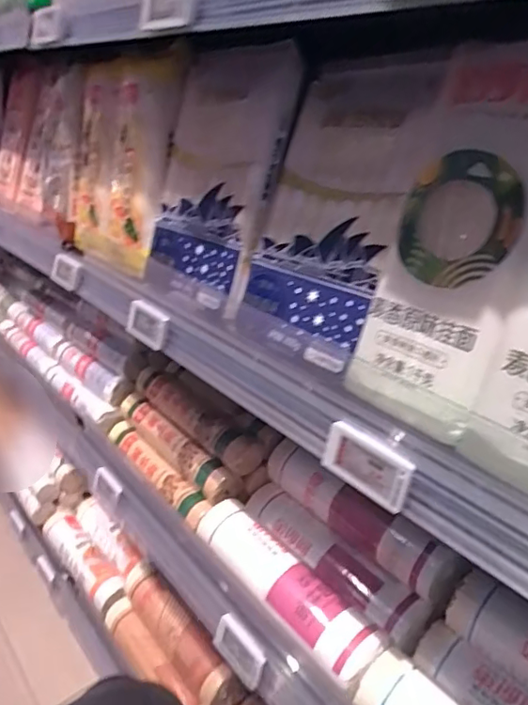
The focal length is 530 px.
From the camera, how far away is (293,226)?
494 millimetres

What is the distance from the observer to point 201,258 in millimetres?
565

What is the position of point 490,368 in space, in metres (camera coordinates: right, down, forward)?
(0.140, 0.010, 0.330)

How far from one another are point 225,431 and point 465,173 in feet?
1.40

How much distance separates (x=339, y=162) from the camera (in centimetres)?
45.9

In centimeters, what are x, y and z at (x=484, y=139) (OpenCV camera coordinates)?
(14.3, -13.8, 34.6)

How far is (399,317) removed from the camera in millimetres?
384

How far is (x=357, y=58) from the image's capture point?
45.5 centimetres

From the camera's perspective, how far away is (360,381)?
405 millimetres

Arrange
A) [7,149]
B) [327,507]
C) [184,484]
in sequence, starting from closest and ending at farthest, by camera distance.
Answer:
[327,507], [184,484], [7,149]

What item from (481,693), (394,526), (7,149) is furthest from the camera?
(7,149)

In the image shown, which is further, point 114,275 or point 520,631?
point 114,275

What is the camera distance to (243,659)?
1.834 feet

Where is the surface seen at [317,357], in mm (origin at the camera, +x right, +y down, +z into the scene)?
(44, 4, 441)

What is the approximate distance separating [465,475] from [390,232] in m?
0.18

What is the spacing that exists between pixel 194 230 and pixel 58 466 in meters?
0.69

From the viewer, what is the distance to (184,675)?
0.71 meters

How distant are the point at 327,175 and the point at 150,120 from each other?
0.26m

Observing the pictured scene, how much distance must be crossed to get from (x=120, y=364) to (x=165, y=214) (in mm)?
329

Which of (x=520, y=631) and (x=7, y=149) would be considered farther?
(x=7, y=149)

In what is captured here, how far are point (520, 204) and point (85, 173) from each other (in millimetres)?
573

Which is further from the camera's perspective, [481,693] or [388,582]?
[388,582]

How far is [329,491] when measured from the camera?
613 mm
